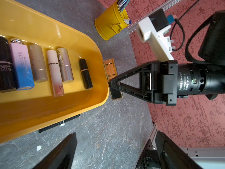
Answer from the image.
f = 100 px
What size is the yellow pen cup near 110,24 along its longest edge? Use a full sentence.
Physically, the yellow pen cup near 110,24 is about 5.8 inches in length.
